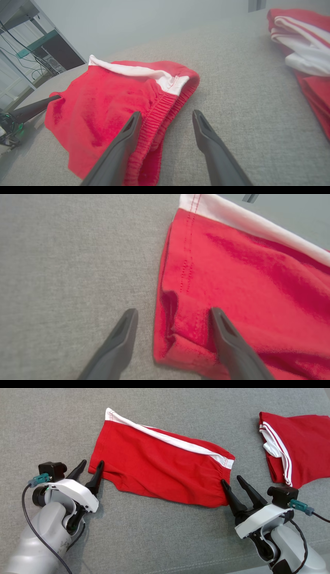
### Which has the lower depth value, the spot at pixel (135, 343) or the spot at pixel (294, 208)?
The spot at pixel (135, 343).

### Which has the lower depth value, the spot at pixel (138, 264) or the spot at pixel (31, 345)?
The spot at pixel (31, 345).

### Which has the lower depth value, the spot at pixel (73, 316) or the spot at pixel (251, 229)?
The spot at pixel (73, 316).

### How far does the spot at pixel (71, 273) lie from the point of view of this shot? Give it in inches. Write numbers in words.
Five inches.

